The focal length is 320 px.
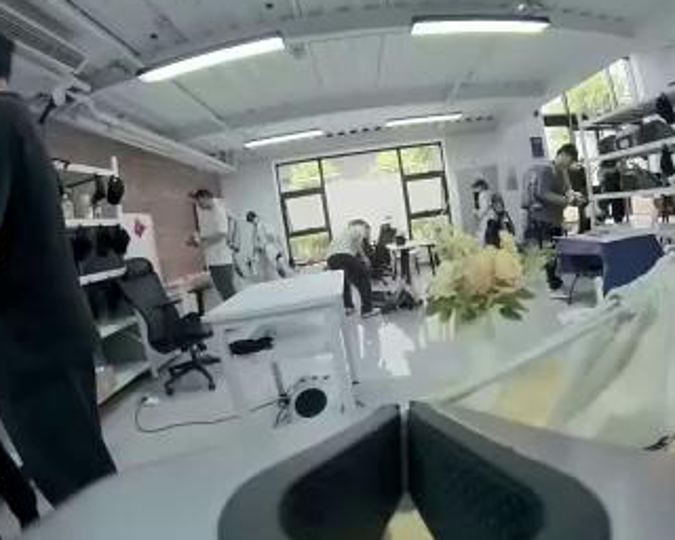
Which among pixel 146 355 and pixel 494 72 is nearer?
pixel 146 355

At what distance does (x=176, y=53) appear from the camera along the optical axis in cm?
246.7

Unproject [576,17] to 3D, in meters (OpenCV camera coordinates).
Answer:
(2.319, -2.605, 2.085)

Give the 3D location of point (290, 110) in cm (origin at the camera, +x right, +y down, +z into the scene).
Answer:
(-74.5, -228.3, 434.4)

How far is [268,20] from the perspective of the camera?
233.4 cm

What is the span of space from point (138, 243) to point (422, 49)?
11.955 feet

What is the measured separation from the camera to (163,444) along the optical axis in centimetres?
186.4

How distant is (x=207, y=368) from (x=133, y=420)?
0.88m

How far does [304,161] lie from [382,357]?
11.654 feet

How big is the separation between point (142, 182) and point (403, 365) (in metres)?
3.93

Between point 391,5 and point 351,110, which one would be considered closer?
point 391,5

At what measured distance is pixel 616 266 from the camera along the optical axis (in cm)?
196.8

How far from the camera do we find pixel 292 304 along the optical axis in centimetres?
140.8

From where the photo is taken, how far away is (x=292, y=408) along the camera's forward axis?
1.73m

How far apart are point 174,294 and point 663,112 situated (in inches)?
209.21

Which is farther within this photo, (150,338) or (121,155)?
(121,155)

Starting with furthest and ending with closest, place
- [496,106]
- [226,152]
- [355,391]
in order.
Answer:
1. [226,152]
2. [496,106]
3. [355,391]

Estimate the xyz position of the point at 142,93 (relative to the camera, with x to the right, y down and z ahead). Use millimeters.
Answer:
(-2316, -1952, 3196)

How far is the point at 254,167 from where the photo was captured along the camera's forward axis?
17.257 feet

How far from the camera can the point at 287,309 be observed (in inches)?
55.23

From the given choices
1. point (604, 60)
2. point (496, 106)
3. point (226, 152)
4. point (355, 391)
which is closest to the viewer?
point (355, 391)

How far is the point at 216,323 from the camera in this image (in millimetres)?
1402

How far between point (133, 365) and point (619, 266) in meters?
4.36
